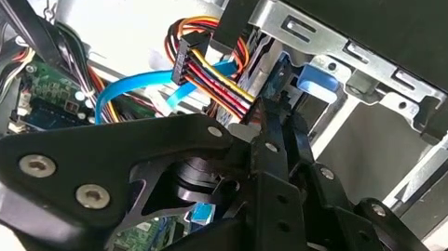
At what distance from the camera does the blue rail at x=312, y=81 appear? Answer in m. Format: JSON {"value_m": 0.147}
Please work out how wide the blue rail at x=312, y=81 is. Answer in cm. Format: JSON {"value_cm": 1.0}
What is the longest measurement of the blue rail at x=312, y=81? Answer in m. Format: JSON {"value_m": 0.016}
